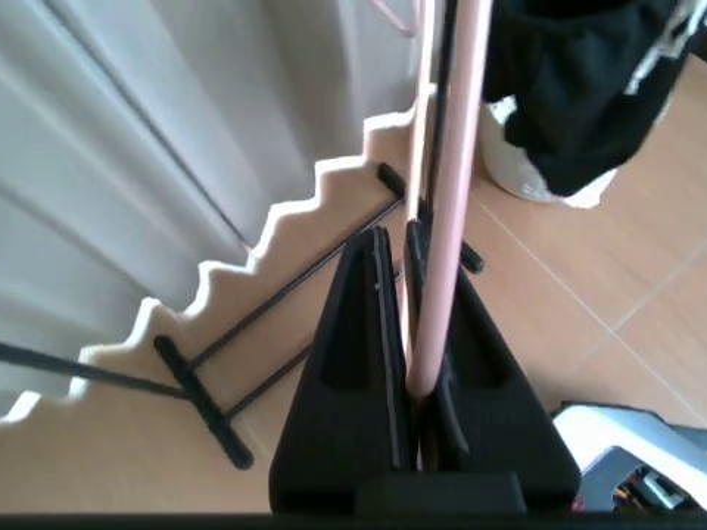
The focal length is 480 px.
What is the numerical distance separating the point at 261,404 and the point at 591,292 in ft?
2.829

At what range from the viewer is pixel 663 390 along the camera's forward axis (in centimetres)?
115.3

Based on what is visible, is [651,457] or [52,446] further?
[52,446]

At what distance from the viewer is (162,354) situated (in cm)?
120.0

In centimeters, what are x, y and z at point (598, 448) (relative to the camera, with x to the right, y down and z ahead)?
(45.0, 33.7, 87.0)

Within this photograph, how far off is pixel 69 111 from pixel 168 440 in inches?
31.62

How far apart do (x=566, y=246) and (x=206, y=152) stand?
0.903 m

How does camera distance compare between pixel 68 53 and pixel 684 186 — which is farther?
pixel 684 186

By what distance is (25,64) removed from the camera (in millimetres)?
580

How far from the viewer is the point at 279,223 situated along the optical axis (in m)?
1.302

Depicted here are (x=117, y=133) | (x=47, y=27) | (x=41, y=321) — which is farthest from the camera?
(x=41, y=321)

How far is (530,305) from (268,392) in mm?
682

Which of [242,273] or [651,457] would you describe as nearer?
[651,457]

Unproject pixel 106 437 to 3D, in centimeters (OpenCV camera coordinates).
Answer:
(-60.5, 42.5, 117.5)

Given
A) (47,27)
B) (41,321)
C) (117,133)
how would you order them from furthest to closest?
(41,321)
(117,133)
(47,27)

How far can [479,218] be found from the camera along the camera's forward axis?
1.272 meters

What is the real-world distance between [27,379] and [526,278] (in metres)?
1.251

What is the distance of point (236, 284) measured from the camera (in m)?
1.260

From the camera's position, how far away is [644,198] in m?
1.262

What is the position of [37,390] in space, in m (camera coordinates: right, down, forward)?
(-0.803, 0.321, 1.219)

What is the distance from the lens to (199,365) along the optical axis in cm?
119.5

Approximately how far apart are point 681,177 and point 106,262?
1439mm

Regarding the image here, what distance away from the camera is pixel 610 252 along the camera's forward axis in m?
1.222
